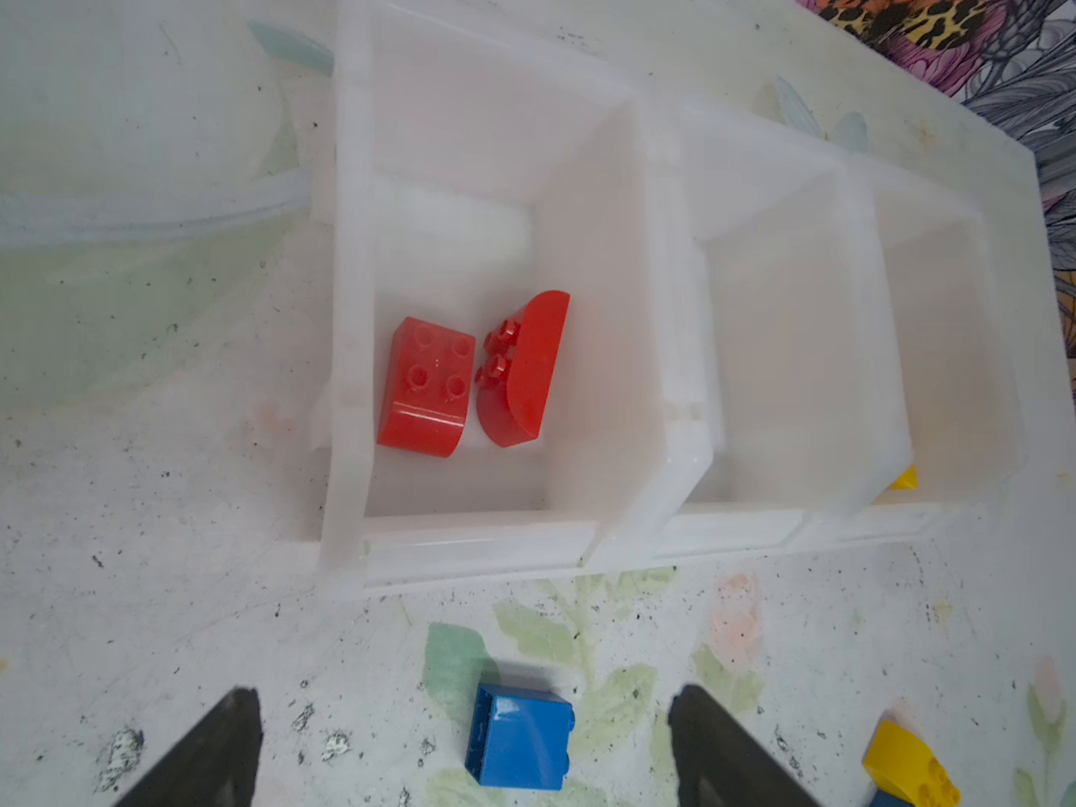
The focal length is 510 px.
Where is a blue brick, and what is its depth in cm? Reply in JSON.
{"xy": [524, 722], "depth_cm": 20.3}
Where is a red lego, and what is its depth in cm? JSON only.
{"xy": [434, 354], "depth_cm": 20.4}
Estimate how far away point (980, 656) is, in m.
0.357
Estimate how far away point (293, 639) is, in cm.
18.8
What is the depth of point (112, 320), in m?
0.181
